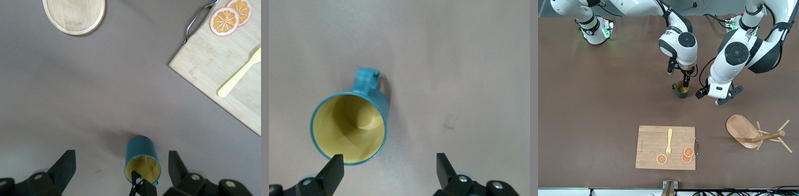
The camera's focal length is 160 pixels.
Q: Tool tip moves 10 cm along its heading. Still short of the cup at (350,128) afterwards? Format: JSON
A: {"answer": false}
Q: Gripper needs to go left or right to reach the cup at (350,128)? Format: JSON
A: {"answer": "left"}
